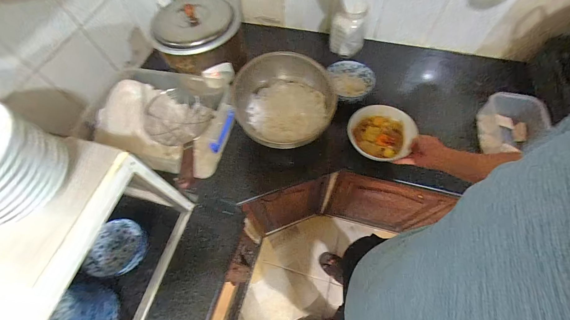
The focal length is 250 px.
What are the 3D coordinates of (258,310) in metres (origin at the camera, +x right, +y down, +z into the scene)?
(-0.129, 0.738, 1.210)

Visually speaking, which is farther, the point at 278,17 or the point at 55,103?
the point at 278,17

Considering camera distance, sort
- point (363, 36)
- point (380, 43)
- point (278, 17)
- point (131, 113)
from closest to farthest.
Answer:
1. point (131, 113)
2. point (363, 36)
3. point (380, 43)
4. point (278, 17)

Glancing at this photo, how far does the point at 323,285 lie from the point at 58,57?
1.368 metres

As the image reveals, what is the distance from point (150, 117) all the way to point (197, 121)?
5.76 inches

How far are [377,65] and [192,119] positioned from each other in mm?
813

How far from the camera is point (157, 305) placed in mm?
754

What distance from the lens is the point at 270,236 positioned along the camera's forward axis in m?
1.336

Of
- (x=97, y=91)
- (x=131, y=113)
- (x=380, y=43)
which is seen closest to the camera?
(x=131, y=113)

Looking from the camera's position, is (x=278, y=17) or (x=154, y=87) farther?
(x=278, y=17)

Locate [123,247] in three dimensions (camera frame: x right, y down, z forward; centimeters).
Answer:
(-53.4, 28.9, 81.6)

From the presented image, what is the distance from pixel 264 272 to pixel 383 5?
1.274 meters

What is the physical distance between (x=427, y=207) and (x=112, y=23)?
4.465ft

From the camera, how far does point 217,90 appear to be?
886 millimetres

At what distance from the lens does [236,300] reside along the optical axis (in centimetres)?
121.9

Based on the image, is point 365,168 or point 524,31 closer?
point 365,168

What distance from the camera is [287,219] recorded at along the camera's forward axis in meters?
1.328

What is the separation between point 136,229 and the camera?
817 millimetres

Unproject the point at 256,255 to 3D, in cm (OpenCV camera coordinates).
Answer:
(-15.1, 50.4, 129.4)

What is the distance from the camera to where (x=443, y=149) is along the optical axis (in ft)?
2.175

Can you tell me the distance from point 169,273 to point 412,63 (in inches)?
48.15

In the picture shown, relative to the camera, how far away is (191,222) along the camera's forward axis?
2.829ft

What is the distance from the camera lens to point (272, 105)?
0.795m
